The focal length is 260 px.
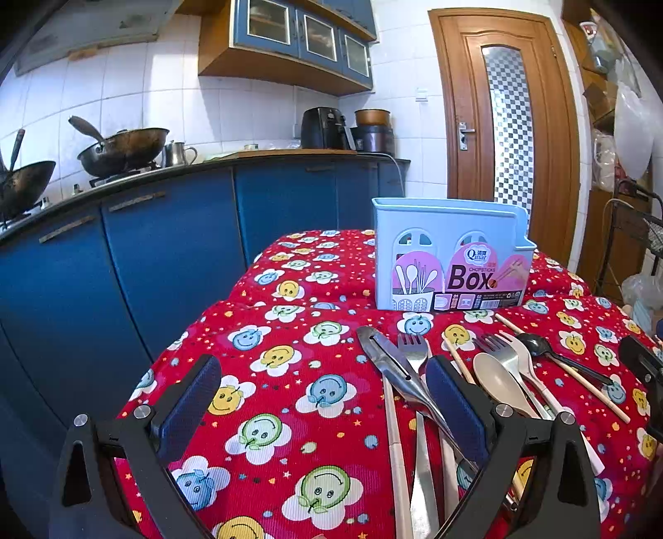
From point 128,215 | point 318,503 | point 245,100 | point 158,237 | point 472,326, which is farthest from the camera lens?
point 245,100

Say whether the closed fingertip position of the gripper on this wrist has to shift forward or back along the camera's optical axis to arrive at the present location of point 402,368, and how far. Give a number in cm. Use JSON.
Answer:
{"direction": "forward", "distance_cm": 3.6}

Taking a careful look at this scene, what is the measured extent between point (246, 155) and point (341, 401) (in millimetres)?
685

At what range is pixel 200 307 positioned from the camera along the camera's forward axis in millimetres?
664

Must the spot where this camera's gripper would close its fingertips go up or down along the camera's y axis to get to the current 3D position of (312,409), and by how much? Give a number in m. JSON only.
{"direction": "down", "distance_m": 0.048}

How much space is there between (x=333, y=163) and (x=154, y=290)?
0.794 meters

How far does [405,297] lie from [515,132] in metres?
1.516

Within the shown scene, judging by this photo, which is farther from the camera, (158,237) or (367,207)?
(367,207)

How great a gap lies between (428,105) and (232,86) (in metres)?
1.150

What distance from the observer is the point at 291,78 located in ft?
3.592

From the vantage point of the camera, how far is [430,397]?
0.462 feet

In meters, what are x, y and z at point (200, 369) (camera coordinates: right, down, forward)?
(-0.049, 0.033, 0.088)

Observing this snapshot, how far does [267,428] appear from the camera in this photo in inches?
5.51

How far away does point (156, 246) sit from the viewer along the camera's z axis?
523mm

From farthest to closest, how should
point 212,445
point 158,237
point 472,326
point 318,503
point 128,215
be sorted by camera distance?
point 158,237
point 128,215
point 472,326
point 212,445
point 318,503

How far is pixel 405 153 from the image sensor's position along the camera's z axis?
1464mm

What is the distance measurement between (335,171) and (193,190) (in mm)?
601

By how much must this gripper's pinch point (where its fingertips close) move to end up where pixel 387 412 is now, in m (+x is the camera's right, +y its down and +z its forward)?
(0.039, 0.046, 0.013)

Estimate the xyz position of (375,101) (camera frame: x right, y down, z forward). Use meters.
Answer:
(0.339, -1.253, 1.410)

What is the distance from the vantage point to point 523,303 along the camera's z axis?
0.268 m

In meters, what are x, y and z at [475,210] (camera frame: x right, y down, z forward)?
(0.138, -0.067, 0.200)

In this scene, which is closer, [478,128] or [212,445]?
[212,445]

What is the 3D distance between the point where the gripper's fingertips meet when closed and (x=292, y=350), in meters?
0.086

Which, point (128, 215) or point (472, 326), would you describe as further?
point (128, 215)

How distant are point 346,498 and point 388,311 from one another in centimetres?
18.5

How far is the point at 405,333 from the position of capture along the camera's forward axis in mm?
223

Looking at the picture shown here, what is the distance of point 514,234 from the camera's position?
20.5 cm
